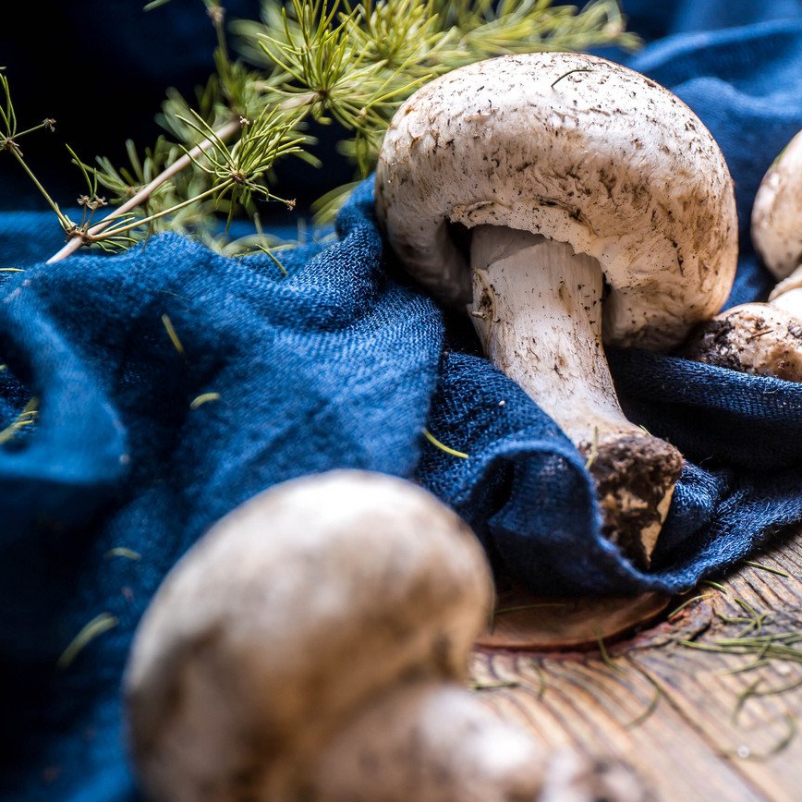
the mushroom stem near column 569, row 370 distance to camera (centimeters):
23.1
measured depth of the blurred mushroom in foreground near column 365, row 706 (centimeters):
17.3
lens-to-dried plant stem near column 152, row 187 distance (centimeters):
23.6
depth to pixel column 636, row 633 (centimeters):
21.4
